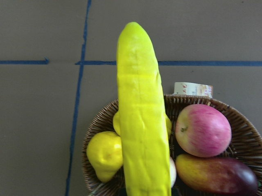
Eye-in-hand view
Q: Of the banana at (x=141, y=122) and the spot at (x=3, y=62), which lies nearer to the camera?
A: Closer: the banana at (x=141, y=122)
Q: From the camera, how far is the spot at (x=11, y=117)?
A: That's 453 mm.
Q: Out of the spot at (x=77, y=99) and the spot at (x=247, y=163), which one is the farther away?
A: The spot at (x=77, y=99) is more distant.
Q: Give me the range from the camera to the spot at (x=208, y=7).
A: The camera is 396 mm from the spot at (x=208, y=7).
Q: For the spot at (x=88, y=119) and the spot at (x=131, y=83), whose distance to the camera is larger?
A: The spot at (x=88, y=119) is farther.
